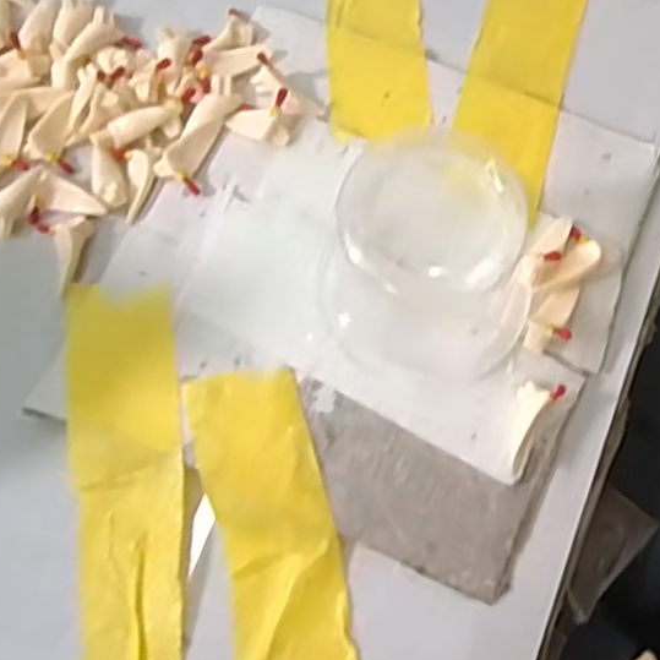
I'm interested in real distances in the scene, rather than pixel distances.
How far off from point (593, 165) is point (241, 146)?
69 mm

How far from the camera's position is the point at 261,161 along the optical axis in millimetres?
162

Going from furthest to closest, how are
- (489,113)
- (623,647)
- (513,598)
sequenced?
(623,647), (489,113), (513,598)

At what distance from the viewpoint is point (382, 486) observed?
5.70 inches

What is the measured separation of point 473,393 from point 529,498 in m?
0.021

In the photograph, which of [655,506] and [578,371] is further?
[655,506]

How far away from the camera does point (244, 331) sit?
153 millimetres

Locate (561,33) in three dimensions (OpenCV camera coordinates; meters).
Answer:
(0.048, -0.062, 0.168)

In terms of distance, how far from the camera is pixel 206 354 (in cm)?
15.3

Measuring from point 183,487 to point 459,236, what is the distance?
67 millimetres

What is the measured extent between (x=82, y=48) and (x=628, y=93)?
11.2 cm

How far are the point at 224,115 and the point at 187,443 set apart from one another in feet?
0.213

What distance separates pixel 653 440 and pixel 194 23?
0.794 ft

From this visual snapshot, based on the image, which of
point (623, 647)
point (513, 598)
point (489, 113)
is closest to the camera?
point (513, 598)

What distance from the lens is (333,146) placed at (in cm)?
16.0

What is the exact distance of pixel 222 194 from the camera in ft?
0.532

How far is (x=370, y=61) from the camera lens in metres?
0.168

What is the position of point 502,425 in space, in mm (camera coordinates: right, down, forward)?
(30, 17, 143)

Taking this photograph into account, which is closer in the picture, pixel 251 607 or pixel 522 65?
pixel 251 607

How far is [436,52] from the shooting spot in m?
0.169

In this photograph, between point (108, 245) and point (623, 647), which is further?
point (623, 647)

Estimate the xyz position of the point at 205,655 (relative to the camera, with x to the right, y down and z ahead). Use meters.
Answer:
(-0.021, 0.054, 0.142)

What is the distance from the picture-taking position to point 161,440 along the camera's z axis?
14.8 cm
